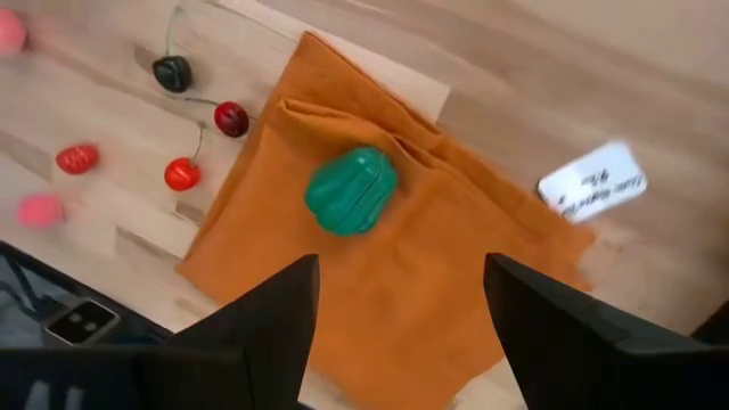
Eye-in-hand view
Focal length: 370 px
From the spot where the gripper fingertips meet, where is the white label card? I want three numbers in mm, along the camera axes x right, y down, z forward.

119, -32, 106

